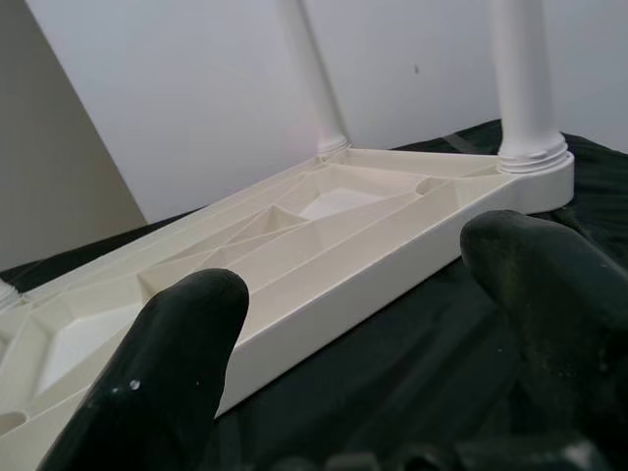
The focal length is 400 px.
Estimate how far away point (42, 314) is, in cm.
36.8
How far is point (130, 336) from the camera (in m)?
0.070
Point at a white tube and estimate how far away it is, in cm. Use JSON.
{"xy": [301, 43], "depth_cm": 52.8}
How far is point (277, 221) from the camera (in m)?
0.385
